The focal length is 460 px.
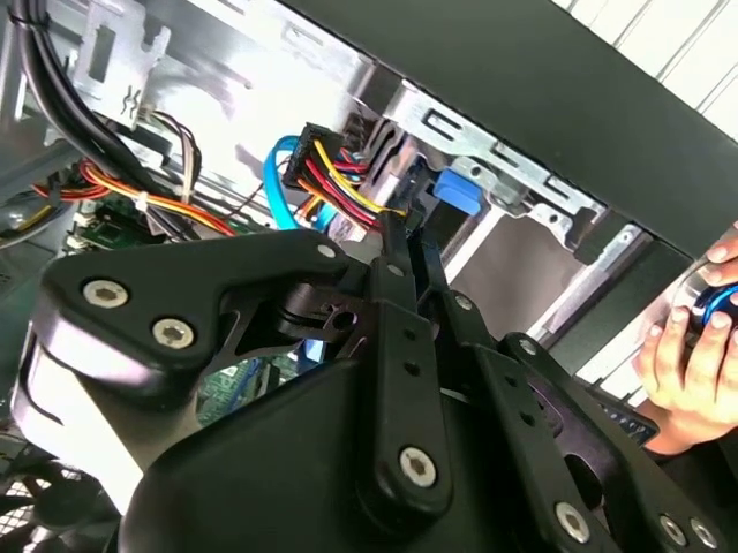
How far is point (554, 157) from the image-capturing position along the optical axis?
5.45 inches

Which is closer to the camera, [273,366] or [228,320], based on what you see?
[228,320]

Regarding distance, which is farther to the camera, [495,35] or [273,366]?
[273,366]

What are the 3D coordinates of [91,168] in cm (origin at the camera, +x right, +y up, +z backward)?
(-13.5, 5.2, -22.2)

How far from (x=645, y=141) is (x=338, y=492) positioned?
0.440 ft

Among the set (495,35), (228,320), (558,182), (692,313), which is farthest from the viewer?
(692,313)

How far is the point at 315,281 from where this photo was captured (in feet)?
0.356

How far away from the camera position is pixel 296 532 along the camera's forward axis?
0.057 m

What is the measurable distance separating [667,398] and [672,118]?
0.355 metres

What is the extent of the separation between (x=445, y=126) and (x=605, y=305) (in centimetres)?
9.1

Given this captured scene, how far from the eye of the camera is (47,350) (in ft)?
0.227

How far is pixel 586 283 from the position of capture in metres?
0.169

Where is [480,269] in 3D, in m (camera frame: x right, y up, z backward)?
(0.072, 0.003, -0.291)

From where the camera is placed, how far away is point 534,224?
0.248 m

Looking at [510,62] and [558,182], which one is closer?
[510,62]

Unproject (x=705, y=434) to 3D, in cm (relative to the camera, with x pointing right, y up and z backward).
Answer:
(32.2, -15.4, -43.2)

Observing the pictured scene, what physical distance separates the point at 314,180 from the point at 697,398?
15.15 inches

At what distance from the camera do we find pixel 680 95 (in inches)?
11.73

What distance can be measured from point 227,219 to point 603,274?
0.249 metres

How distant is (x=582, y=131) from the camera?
13.5 centimetres

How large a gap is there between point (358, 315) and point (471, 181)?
75mm

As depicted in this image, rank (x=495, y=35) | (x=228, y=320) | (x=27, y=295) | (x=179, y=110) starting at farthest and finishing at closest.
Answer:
(x=27, y=295) → (x=179, y=110) → (x=495, y=35) → (x=228, y=320)

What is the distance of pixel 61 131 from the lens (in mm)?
185
